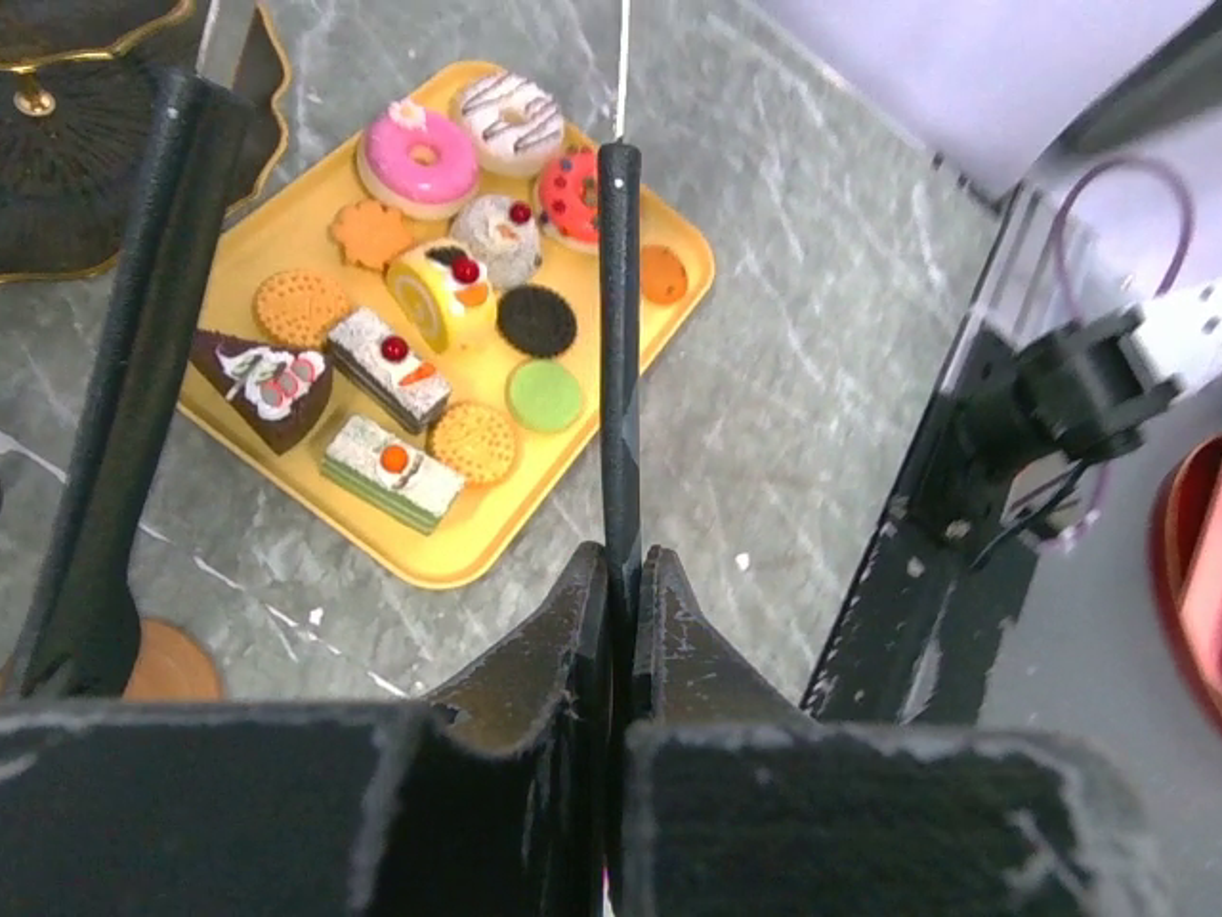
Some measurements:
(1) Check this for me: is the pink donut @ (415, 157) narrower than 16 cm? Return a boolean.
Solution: true
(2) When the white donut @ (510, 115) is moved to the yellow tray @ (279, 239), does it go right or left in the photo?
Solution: left
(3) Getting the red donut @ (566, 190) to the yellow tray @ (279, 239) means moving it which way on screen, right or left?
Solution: left
